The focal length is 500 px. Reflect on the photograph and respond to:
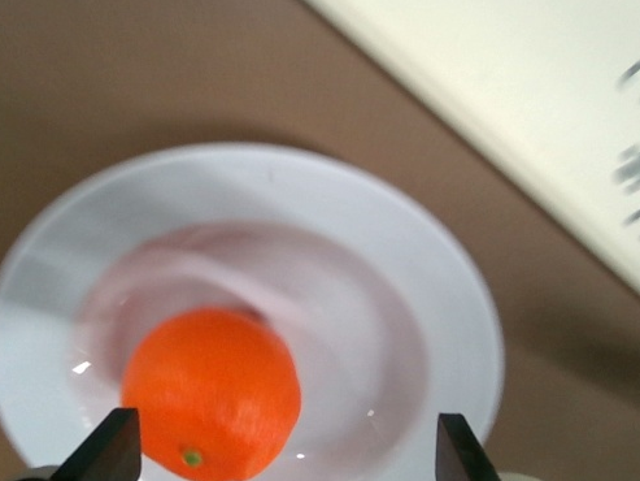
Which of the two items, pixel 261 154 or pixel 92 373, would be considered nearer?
pixel 261 154

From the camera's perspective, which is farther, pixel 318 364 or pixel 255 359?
pixel 318 364

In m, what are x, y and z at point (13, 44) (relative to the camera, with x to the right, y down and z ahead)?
(-0.113, -0.072, 0.186)

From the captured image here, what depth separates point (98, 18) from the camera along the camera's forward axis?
18.4 cm

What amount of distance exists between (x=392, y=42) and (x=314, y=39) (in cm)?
2.9

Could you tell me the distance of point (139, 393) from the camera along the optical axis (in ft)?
0.61

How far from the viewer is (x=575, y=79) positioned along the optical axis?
19.4cm

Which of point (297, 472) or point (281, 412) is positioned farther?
point (297, 472)

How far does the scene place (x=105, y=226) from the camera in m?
0.20

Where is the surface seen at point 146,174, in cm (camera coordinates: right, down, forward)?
(-6.5, -2.4, 18.8)

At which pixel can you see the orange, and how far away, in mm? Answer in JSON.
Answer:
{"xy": [210, 393], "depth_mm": 182}

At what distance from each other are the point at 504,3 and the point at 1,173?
0.21 metres

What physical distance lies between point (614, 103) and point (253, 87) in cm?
14.2

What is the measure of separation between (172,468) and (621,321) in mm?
213

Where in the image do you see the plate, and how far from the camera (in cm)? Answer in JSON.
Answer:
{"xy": [447, 310], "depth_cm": 20.9}

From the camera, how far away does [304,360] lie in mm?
234

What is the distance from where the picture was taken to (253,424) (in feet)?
0.61

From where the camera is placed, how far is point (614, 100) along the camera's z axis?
197 mm

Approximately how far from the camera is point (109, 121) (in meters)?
0.20
